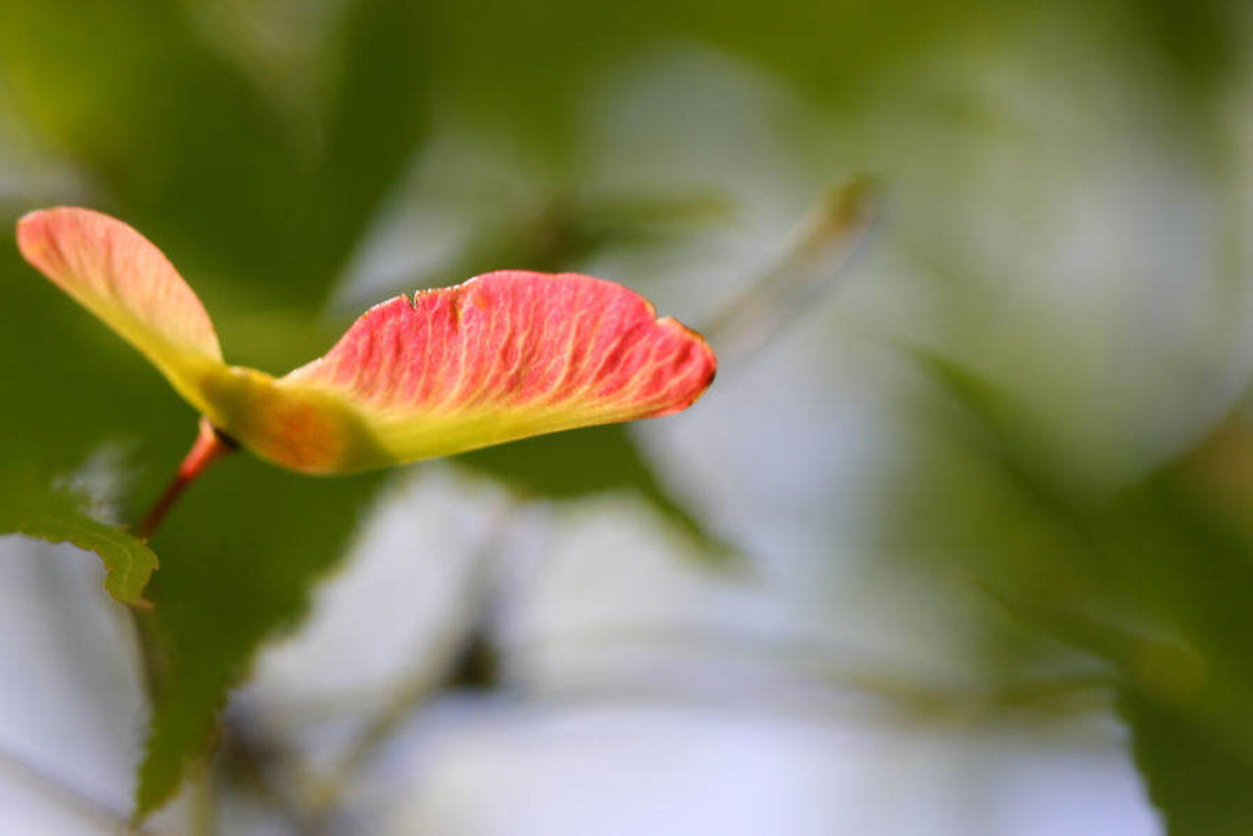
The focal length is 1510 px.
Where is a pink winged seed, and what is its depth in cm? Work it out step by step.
Location: (516, 354)
Opposite edges: (285, 379), (712, 354)
Apparent size = sqrt((712 - 285)**2 + (379 - 354)**2) = 428 px
True size ~ 1.7 cm
Distance from the camera = focal length * true size / apparent size = 1510 * 1.7 / 428 = 6.0 cm
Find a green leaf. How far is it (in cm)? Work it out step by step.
Location: (234, 594)
Opposite edges: (136, 814), (294, 475)
Apparent size = sqrt((294 - 136)**2 + (814 - 475)**2) = 374 px
True size ~ 2.0 cm
Distance from the camera = focal length * true size / apparent size = 1510 * 2.0 / 374 = 8.1 cm
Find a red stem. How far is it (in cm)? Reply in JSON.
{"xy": [188, 473], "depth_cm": 7.1}
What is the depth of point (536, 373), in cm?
6.2
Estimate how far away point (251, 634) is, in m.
0.079
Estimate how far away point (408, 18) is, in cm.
11.3
